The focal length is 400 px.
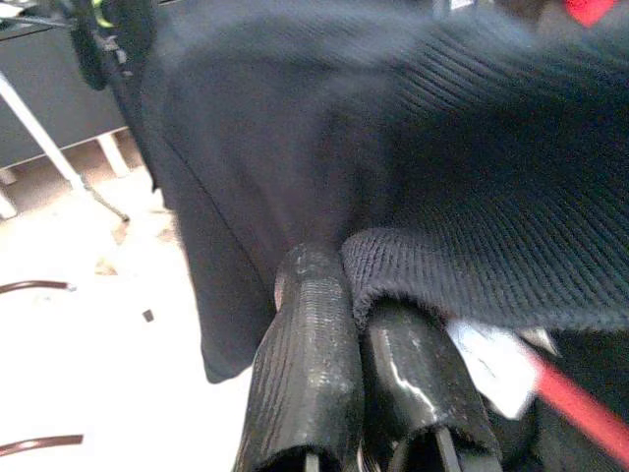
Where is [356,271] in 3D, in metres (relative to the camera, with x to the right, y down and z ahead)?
(0.007, 0.007, 0.070)

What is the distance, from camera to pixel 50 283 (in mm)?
1054

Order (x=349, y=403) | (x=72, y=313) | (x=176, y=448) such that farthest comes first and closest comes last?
(x=72, y=313)
(x=176, y=448)
(x=349, y=403)

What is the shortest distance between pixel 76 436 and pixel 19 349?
11.92 inches

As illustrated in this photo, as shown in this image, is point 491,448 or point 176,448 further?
point 176,448

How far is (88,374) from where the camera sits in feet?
2.935

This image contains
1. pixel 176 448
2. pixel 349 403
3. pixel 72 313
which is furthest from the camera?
pixel 72 313

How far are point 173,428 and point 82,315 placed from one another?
40.3 centimetres

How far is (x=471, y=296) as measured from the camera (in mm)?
68

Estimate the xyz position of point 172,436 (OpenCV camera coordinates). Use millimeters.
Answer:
(-290, 406, 797)

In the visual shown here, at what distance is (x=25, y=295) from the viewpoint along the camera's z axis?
1.056m

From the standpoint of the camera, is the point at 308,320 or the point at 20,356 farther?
the point at 20,356

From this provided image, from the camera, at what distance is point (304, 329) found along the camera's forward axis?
0.194 feet

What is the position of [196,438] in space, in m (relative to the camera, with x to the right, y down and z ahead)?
(-0.241, 0.407, 0.792)

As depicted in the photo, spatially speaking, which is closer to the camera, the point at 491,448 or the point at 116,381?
the point at 491,448

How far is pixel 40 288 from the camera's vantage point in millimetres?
1068

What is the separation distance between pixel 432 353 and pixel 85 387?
1.023 meters

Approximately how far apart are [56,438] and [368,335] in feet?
3.200

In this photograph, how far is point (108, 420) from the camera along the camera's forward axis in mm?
826

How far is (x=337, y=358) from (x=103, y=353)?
103.4cm

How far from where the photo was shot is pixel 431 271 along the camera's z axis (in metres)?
0.070

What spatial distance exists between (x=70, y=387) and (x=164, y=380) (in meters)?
0.213

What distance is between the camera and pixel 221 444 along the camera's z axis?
2.561 feet
